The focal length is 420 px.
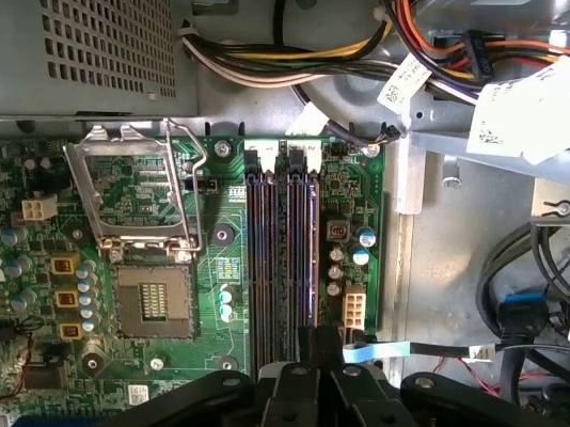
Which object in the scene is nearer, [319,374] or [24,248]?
[319,374]

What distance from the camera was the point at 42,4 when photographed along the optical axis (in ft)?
0.262

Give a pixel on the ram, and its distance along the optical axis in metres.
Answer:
[311, 251], 0.205 metres

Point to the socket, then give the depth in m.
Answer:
(149, 300), 0.224 m

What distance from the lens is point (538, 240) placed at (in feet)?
0.671

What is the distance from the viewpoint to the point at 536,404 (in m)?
0.229

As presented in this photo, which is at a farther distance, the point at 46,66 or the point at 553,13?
the point at 553,13

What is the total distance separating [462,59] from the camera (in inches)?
7.19

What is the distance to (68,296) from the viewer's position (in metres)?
0.217

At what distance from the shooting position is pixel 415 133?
19.6 cm

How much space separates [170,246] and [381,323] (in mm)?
123

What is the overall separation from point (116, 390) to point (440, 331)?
188mm

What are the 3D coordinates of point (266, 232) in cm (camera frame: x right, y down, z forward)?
(-0.9, 0.9, 20.9)

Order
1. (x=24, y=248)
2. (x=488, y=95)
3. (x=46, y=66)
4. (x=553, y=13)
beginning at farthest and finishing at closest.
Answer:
(x=24, y=248)
(x=553, y=13)
(x=488, y=95)
(x=46, y=66)

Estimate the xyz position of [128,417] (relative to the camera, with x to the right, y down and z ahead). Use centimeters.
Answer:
(-3.3, 4.3, 8.9)

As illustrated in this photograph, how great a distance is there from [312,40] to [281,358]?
0.534 ft

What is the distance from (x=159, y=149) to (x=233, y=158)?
38mm

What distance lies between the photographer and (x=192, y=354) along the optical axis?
0.231m

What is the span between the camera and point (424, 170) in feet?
0.697
